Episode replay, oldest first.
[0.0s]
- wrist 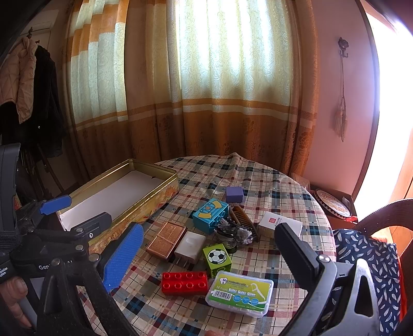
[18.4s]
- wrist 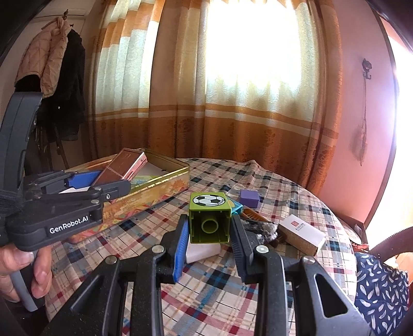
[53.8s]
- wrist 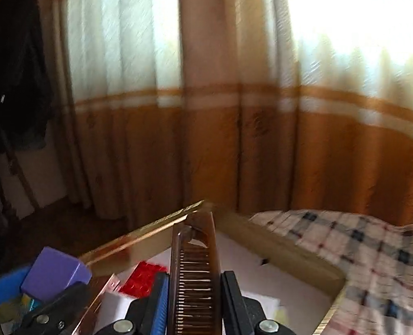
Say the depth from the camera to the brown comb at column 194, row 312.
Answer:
9.4 centimetres
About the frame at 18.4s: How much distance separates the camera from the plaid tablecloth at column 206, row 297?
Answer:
13.4 centimetres
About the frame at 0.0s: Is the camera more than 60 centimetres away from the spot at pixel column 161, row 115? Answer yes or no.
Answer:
yes
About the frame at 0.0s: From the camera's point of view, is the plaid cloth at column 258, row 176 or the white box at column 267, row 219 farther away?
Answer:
the plaid cloth
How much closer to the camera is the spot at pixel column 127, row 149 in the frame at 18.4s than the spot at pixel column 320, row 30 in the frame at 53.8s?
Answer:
29.9 centimetres
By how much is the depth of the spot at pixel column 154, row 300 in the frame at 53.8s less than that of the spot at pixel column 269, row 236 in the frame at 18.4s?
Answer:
10.6 centimetres
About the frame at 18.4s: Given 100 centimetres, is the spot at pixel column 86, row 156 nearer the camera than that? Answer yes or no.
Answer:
no
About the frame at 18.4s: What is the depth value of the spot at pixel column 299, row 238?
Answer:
19.0 centimetres
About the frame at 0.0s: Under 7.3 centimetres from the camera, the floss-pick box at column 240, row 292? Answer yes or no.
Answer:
no
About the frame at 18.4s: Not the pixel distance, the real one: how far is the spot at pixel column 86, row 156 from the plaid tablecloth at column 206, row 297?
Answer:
191.6 centimetres
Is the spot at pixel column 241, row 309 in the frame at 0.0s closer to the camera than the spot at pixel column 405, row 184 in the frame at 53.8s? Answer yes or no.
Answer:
yes
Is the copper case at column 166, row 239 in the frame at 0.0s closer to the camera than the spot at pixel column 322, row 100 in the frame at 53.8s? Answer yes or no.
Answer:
yes
